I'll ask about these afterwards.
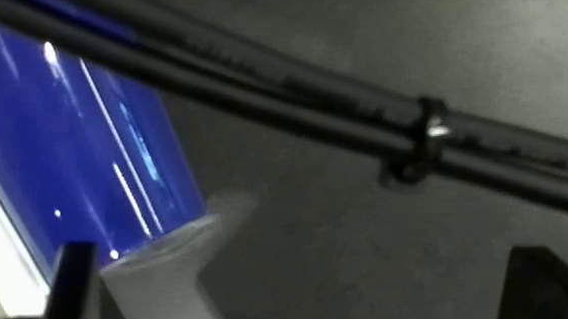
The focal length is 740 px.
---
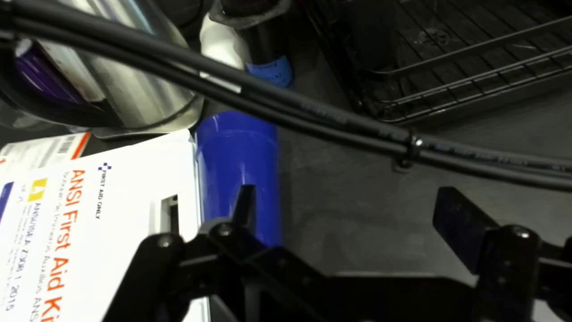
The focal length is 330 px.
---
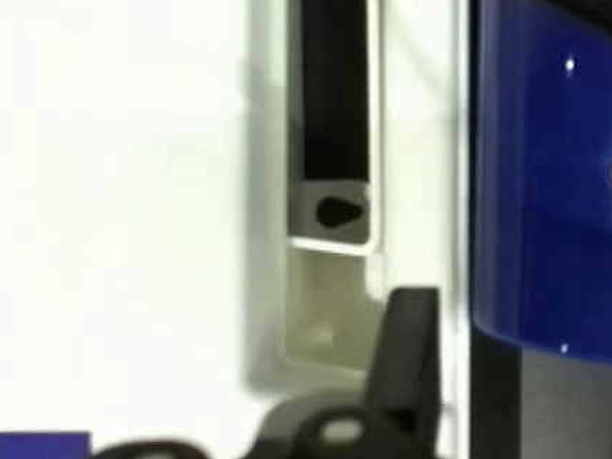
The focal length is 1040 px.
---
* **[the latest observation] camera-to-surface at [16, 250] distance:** 21 centimetres
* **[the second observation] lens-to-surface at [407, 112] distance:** 34 centimetres
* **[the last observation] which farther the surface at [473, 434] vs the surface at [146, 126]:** the surface at [473, 434]
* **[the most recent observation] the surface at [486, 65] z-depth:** 21 centimetres
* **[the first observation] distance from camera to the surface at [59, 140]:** 24 centimetres
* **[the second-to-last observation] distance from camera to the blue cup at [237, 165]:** 30 centimetres
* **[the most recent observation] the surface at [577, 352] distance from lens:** 19 centimetres
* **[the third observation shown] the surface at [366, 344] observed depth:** 22 centimetres
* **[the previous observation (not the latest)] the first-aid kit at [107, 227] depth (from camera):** 29 centimetres
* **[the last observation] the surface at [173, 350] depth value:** 21 centimetres
